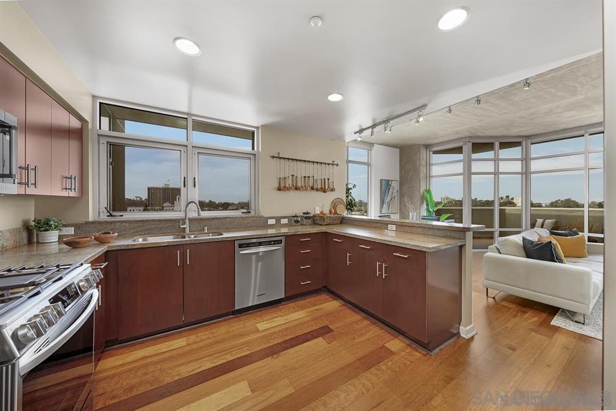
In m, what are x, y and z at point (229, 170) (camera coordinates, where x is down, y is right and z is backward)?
(-0.51, -1.16, -3.55)

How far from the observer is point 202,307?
8.27 ft

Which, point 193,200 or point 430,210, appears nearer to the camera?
point 193,200

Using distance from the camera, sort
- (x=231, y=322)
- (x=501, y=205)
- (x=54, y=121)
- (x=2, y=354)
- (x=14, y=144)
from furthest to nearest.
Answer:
1. (x=501, y=205)
2. (x=231, y=322)
3. (x=54, y=121)
4. (x=14, y=144)
5. (x=2, y=354)

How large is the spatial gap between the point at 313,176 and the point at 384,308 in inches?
96.3

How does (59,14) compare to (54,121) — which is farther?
(54,121)

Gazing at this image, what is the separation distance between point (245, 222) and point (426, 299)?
8.10ft

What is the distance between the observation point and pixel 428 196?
658 centimetres

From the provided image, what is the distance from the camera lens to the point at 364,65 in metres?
2.07

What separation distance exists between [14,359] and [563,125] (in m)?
7.87

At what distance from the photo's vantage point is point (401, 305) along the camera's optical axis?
2.27m

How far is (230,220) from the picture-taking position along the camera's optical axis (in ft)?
11.0

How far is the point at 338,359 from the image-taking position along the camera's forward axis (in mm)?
1985

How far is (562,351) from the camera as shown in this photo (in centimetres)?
204

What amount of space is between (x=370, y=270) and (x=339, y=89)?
1966mm

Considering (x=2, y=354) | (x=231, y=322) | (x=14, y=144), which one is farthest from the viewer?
(x=231, y=322)

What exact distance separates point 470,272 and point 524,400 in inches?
38.3

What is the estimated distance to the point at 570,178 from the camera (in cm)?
526

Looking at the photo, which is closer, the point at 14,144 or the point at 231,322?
the point at 14,144

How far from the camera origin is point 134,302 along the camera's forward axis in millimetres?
2195

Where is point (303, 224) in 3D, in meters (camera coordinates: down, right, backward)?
(0.31, -0.07, -3.90)

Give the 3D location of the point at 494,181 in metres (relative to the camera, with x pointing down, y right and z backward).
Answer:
(-0.61, 4.70, -6.04)

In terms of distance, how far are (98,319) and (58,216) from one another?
4.11 feet
